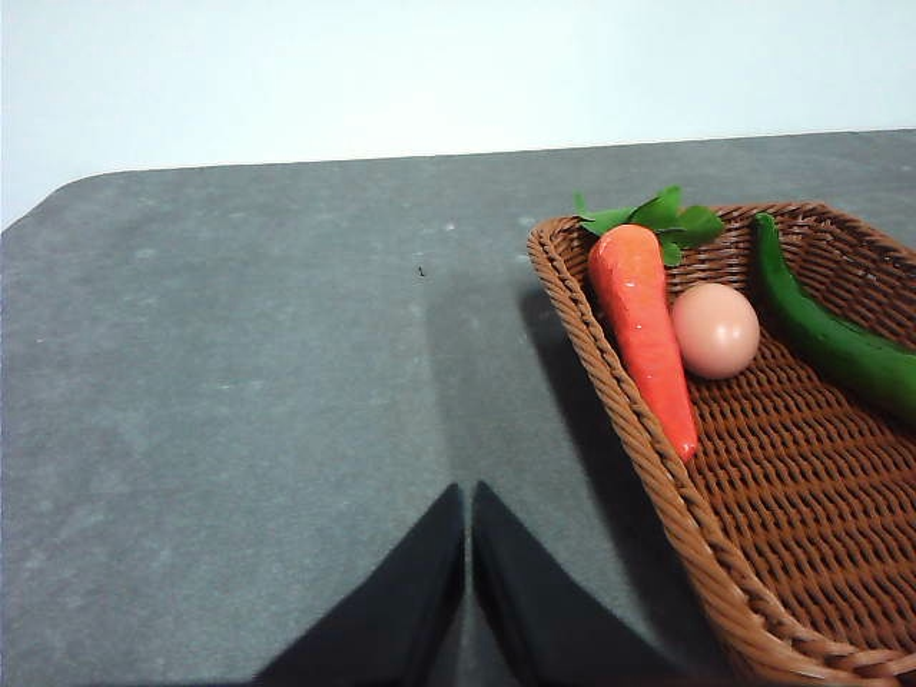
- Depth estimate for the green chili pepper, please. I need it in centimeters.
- 32.0cm
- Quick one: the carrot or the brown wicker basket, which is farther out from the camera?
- the carrot
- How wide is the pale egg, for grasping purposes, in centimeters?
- 4.2cm
